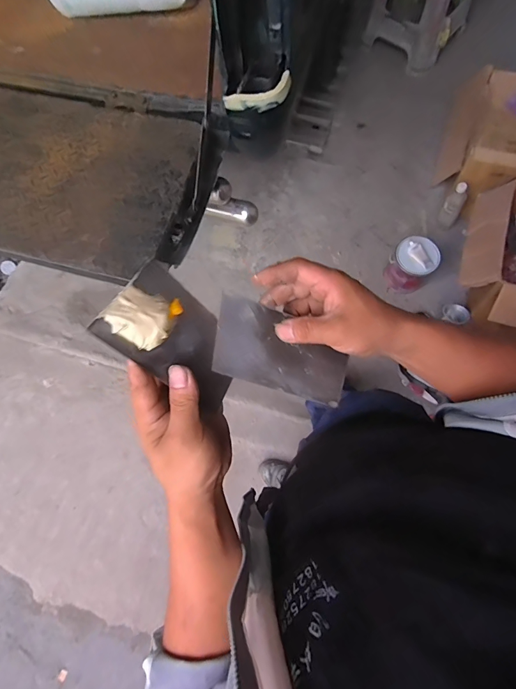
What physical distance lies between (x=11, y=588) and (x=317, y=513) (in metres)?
1.578

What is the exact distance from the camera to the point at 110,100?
37.95 inches

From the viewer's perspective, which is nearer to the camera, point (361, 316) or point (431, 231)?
point (361, 316)

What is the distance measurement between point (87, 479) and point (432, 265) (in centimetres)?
153.1

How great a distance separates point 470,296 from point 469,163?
48.0 cm

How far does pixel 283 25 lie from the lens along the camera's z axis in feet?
2.508

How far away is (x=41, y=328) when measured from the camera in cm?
154.2

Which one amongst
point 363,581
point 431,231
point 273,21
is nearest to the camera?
point 363,581

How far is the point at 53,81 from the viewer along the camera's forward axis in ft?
3.287

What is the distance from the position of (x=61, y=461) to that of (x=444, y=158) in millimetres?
1948

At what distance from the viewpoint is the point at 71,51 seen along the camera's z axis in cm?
103.2

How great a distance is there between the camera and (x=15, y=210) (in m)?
0.836

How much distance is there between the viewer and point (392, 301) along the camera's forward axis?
4.893 ft

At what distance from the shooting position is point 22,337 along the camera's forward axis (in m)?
1.520

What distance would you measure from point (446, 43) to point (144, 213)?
6.382 feet

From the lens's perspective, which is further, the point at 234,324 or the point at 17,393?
the point at 17,393

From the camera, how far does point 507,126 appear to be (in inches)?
53.81

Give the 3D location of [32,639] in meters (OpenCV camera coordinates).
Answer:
(-0.796, 1.042, 1.295)

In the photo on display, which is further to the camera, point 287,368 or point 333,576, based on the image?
point 287,368

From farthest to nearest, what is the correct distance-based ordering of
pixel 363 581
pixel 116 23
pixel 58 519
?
pixel 58 519, pixel 116 23, pixel 363 581

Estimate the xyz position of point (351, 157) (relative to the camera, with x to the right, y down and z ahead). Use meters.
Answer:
(0.435, -0.868, 1.702)

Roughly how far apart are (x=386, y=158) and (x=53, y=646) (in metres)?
2.353

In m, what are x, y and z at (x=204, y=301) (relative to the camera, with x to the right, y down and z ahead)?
(-0.224, -0.178, 1.537)
